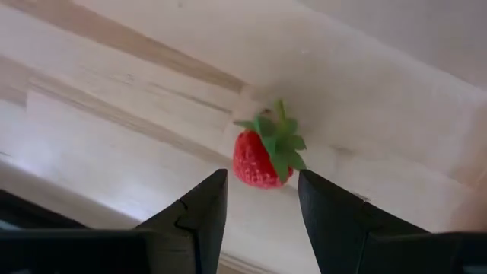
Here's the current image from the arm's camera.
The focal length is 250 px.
Taken left-right from the claw, the red toy strawberry is located 1 millimeter right.
In the gripper's frame, the red toy strawberry sits relative to its pointing line, up or down, at 11 millimeters up.
Looking down the gripper's axis, the fingertips are behind the red toy strawberry by 18 millimeters.
